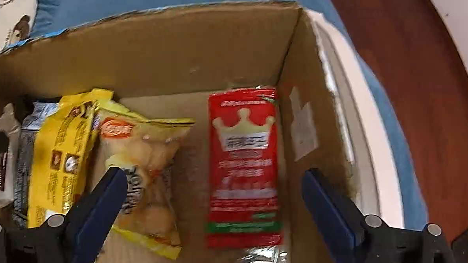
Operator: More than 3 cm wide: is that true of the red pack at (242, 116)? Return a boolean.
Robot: true
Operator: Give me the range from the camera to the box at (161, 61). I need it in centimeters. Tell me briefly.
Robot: 17.6 cm or so.
